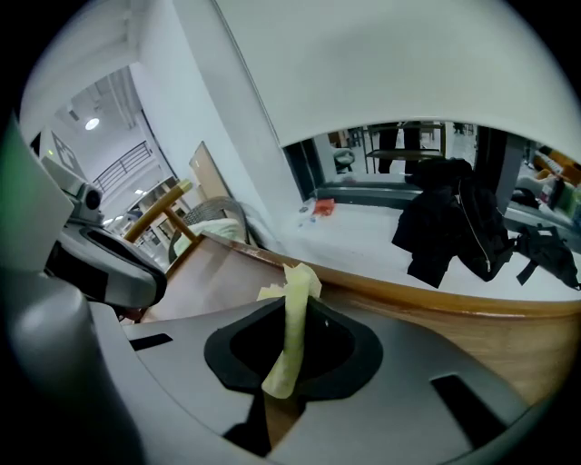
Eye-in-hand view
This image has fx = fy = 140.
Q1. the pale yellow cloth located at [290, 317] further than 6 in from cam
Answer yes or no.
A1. No

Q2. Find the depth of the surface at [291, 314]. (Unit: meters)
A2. That's 0.093 m.

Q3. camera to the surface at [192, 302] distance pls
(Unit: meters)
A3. That's 0.167 m.

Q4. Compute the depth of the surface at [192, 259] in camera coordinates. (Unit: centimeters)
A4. Looks like 25.8 cm.

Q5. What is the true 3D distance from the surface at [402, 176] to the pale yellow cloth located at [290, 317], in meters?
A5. Roughly 1.000 m.

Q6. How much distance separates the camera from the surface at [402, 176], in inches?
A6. Around 27.8 in.

